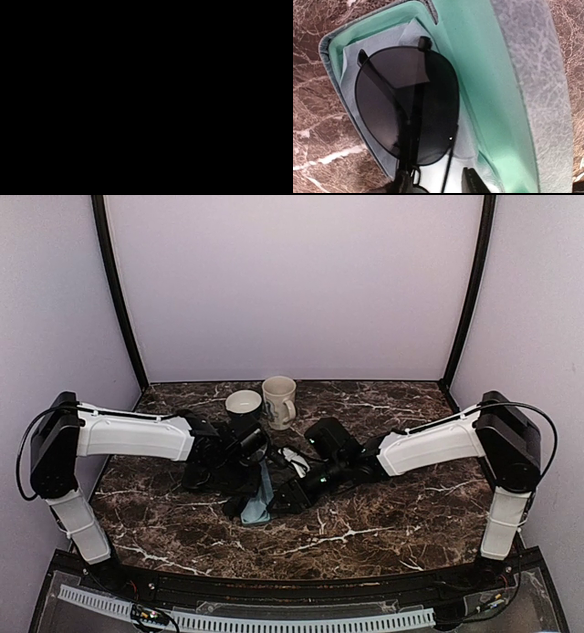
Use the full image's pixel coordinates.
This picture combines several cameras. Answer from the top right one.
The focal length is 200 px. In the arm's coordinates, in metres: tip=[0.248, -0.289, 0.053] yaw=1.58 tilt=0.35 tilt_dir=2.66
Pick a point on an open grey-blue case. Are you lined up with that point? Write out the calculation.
Open grey-blue case: pixel (513, 48)
Spot straight below the gripper: (433, 163)
Gap right in the picture ≈ 0.010 m
Gap up in the picture ≈ 0.064 m
Picture right, in the arm's axes = (cos(yaw), sin(yaw)) = (cos(1.58), sin(1.58)) = (-0.009, 1.000)
Picture up, in the arm's axes = (-sin(yaw), cos(yaw)) = (-1.000, -0.009)
Move = gap right × picture right + gap up × picture up = 0.010 × (-0.009, 1.000) + 0.064 × (-1.000, -0.009) = (-0.064, 0.009) m
New position = tip + move = (0.248, -0.289) + (-0.064, 0.009) = (0.184, -0.280) m
Distance to move = √((-0.064)² + 0.009²) = 0.065 m
Lined up (within 0.02 m)? 0.065 ≥ 0.02, so no
